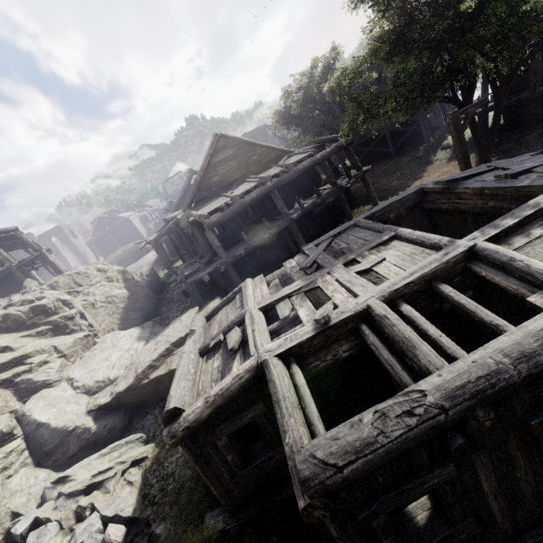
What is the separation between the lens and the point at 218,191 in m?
16.9

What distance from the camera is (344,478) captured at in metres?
3.10

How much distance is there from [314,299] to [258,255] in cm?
1160

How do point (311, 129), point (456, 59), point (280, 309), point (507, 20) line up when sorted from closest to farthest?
point (280, 309), point (507, 20), point (456, 59), point (311, 129)

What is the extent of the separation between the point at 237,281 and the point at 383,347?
11127 mm

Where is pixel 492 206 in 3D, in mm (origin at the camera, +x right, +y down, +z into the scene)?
(5660, -1662, 6953)

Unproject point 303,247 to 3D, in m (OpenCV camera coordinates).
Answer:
(1.15, -0.87, 9.79)

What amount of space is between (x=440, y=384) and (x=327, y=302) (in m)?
3.01

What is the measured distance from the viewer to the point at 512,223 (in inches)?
197

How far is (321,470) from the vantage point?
3.14 m

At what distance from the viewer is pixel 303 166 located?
16609 millimetres

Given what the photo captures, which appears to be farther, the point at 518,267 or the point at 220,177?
the point at 220,177

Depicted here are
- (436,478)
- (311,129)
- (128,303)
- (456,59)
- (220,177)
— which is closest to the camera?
(436,478)

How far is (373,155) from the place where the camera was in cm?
3228

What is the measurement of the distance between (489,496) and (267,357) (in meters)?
3.61

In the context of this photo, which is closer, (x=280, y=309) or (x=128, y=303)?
(x=280, y=309)

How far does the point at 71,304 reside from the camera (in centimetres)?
1469

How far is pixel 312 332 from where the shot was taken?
5.14 metres

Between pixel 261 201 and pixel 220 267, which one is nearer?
pixel 220 267

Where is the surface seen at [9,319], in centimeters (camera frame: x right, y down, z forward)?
(-1237, 226, 1283)

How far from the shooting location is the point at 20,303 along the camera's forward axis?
13.5 m

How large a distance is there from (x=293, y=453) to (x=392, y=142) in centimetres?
3203

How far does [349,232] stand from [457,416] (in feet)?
22.0
